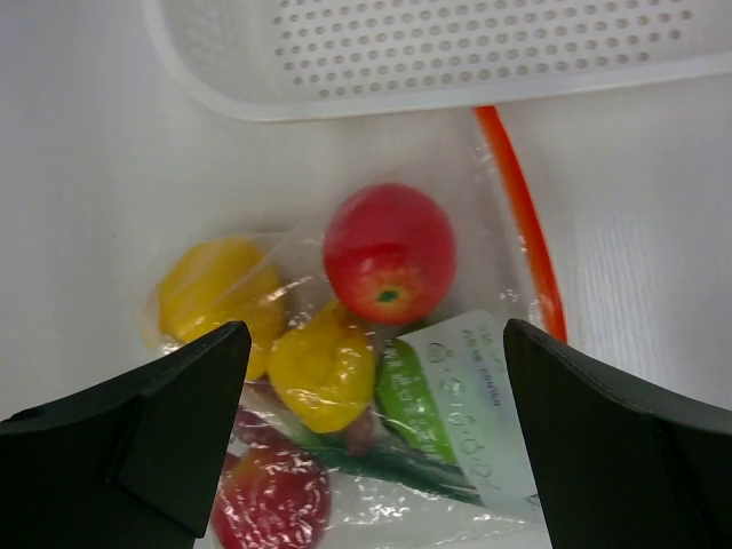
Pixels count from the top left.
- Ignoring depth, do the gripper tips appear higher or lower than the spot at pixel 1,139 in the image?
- lower
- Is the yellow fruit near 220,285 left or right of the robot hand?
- left
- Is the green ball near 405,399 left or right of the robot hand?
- right
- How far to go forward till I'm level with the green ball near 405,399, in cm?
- around 1.9 centimeters
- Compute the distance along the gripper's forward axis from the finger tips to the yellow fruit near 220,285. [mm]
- around 81 millimeters
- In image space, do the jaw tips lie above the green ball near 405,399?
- yes
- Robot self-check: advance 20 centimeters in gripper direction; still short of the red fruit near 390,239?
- no
